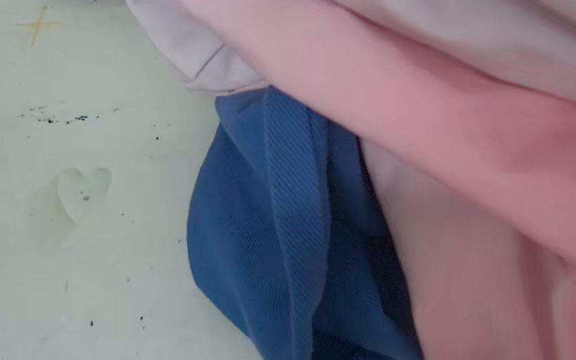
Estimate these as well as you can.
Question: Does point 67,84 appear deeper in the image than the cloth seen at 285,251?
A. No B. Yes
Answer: B

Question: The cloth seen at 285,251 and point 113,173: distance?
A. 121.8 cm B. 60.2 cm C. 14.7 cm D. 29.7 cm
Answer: C

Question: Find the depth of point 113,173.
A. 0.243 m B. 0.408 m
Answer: A

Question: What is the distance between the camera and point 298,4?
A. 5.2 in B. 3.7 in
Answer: A

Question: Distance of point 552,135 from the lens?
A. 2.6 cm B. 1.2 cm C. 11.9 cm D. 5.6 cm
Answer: C

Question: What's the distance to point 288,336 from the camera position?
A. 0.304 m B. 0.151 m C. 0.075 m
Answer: B

